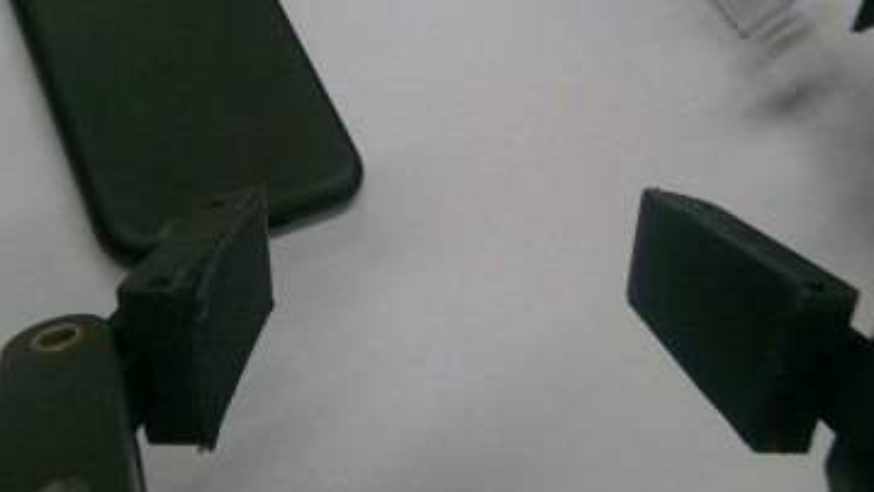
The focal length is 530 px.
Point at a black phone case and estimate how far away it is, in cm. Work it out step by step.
Position in the image: (191, 105)
Edges: (50, 105), (285, 17)
Size in pixels = √((285 − 50)² + (105 − 17)²) = 251 px
Physical size ≈ 7.6 cm
Distance from the camera = focal length × physical size ÷ size in pixels = 530 × 7.6 ÷ 251 = 16.0 cm
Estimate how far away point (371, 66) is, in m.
0.198
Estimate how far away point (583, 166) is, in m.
0.219
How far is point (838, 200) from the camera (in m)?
0.283
